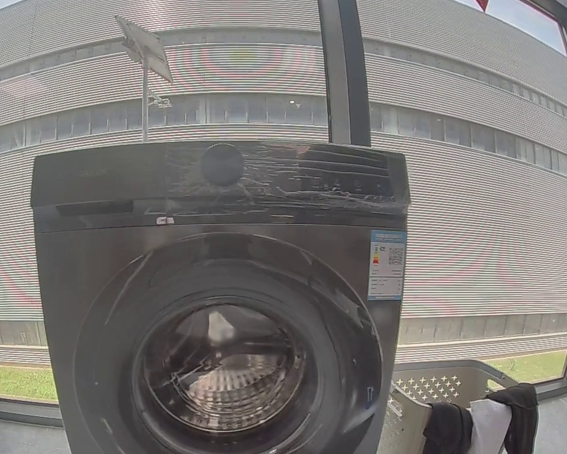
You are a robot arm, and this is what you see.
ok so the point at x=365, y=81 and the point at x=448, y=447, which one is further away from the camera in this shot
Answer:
the point at x=365, y=81
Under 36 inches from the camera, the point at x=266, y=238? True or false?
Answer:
true
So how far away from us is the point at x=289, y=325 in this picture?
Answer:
17.5 inches
